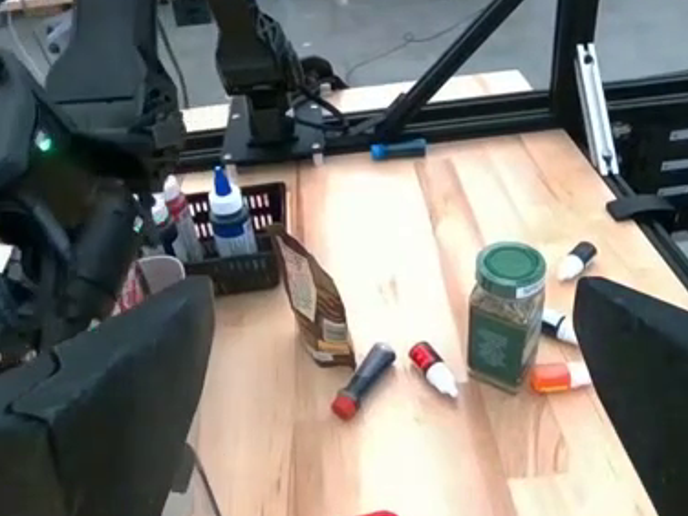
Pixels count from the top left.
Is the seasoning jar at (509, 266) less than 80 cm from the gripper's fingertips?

Yep

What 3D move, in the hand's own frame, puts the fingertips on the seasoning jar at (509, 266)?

9.8 cm right, 11.7 cm down, 26.0 cm forward

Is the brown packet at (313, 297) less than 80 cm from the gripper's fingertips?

Yep

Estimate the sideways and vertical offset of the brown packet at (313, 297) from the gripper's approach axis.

3.5 cm left, 15.9 cm down

